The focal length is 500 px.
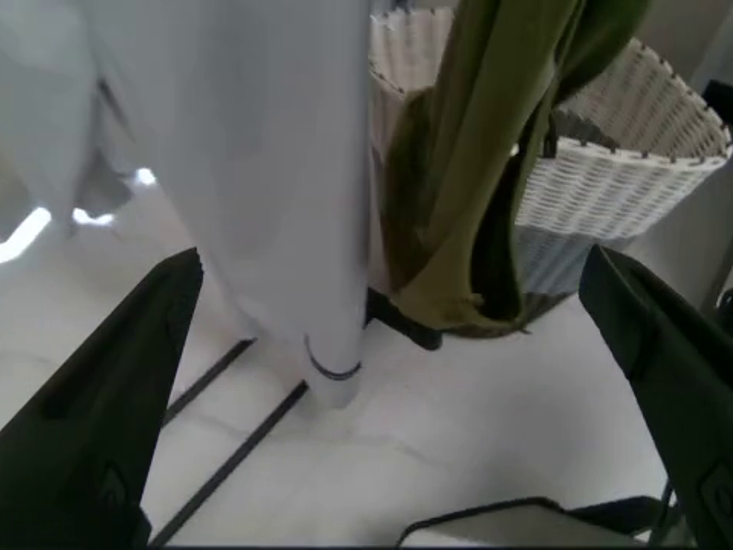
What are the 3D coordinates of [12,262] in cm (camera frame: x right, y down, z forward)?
(-75.0, -2.7, 102.1)

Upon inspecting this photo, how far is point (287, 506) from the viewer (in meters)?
0.753

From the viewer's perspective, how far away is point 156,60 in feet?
1.156

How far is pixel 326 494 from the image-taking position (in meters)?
0.768

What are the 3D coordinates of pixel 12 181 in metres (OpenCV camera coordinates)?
(-0.738, -0.196, 1.006)

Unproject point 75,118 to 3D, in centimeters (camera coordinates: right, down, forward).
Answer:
(-23.9, -12.8, 39.8)

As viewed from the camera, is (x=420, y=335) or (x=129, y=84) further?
(x=420, y=335)

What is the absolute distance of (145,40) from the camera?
1.116 feet

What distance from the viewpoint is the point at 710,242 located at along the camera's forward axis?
1.072 metres

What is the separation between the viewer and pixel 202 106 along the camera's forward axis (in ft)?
1.242

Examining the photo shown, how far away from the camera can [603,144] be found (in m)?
0.840

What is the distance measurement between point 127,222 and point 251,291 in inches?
25.60

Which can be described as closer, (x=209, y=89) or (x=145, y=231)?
(x=209, y=89)

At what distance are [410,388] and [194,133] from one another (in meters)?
0.618

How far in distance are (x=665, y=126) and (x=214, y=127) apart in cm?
64.6

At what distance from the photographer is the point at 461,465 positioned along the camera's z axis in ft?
2.643

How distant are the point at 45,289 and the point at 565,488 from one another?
103.3 centimetres

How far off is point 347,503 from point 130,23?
2.267 feet

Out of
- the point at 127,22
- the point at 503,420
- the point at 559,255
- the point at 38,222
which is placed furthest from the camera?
the point at 38,222

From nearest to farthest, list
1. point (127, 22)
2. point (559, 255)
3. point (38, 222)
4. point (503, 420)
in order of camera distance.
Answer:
point (127, 22)
point (559, 255)
point (503, 420)
point (38, 222)

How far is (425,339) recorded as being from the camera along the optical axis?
93.3 centimetres

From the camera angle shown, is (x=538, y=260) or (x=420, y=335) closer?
(x=538, y=260)

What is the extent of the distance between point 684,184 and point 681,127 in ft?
0.457
